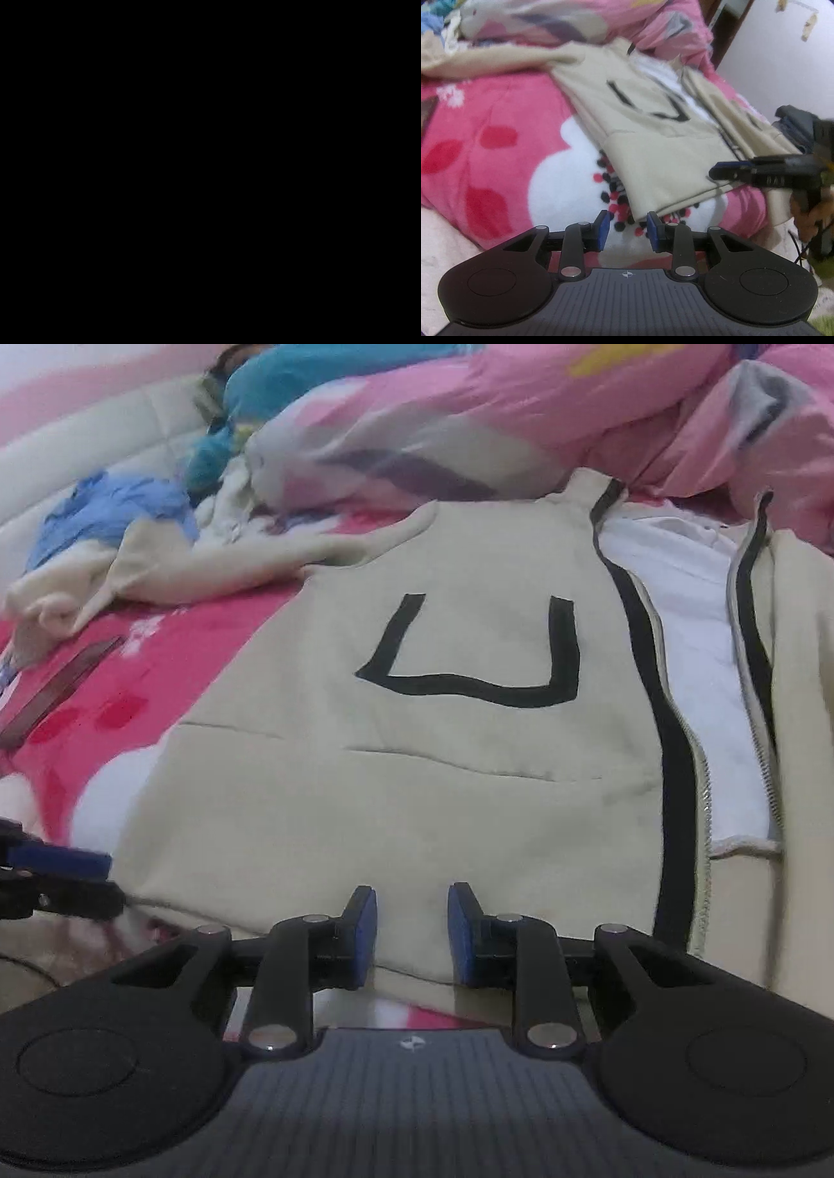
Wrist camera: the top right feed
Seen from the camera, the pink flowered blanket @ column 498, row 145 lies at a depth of 152 millimeters.
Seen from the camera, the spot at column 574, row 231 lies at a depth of 91 millimeters.
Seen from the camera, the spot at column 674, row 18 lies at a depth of 524 millimeters.
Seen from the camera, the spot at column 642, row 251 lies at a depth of 170 millimeters.
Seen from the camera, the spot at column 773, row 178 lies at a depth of 156 millimeters.
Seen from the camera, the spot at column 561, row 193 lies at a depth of 152 millimeters.
